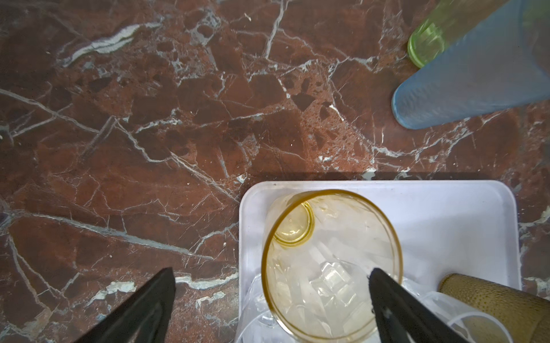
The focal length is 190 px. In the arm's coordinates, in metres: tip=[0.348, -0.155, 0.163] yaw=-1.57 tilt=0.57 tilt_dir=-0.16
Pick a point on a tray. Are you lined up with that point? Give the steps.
Tray: at (453, 220)
Spot straight below the gripper: (270, 271)
Error right in the picture ≈ 0.271 m
Error up in the picture ≈ 0.000 m
Picture right, in the arm's axes = (cos(yaw), sin(yaw)) = (cos(-1.57), sin(-1.57)) = (0.001, -1.000)
Picture up, in the arm's axes = (-sin(yaw), cos(yaw)) = (1.000, 0.001)
Move = error right * picture right + error up * picture up = 0.271 * (0.001, -1.000) + 0.000 * (1.000, 0.001) = (0.000, -0.271) m
Target = tip + move = (0.348, -0.155) + (0.000, -0.271) = (0.348, -0.426) m
Distance to move = sqrt(0.000^2 + (-0.271)^2) = 0.271 m
Lined up (within 0.02 m)? 0.271 >= 0.02, so no
